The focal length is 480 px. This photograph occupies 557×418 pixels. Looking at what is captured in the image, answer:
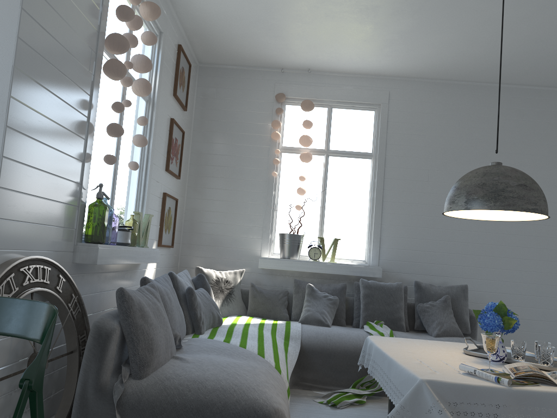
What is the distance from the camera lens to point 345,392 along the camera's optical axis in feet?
14.4

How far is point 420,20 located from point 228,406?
160 inches

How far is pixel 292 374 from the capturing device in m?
4.59

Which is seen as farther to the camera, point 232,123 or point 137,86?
point 232,123

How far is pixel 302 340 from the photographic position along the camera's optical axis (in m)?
4.70

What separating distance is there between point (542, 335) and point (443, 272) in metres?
1.42

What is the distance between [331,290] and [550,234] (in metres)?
2.90

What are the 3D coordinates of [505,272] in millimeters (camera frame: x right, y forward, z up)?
(2834, 6019, -688)

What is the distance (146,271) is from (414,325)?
306 centimetres

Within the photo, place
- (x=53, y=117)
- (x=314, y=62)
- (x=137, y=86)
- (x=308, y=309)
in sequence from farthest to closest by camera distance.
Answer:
(x=314, y=62) → (x=308, y=309) → (x=137, y=86) → (x=53, y=117)

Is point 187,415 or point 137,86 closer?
point 187,415

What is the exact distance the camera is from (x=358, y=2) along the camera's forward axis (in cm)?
454

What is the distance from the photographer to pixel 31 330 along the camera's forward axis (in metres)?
1.82

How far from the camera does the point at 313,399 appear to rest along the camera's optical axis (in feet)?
14.0

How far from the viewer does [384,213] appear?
20.1 feet

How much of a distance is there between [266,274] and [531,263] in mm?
3314

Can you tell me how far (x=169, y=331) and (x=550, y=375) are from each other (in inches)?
86.1

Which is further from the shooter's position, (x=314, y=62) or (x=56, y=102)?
(x=314, y=62)

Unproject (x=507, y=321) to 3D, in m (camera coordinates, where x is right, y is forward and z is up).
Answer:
(1.33, 2.80, -0.61)

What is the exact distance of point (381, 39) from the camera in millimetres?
5246

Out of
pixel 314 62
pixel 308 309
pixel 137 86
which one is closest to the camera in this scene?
pixel 137 86

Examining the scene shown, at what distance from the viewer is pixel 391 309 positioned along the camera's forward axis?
535 centimetres

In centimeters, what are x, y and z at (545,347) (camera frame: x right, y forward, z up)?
(156, 282, -76)
